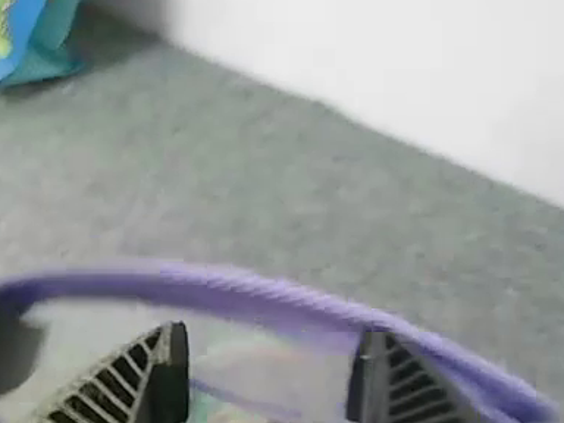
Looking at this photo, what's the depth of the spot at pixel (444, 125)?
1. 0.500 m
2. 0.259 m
1
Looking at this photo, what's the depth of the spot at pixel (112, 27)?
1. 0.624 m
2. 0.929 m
1
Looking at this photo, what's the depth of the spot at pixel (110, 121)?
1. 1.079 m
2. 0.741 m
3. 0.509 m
3
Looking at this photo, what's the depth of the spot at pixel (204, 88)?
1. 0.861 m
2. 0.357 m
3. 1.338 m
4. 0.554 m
4
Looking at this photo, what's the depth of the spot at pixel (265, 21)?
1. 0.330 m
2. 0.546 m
2
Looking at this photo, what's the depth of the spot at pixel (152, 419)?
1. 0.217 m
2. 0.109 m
2
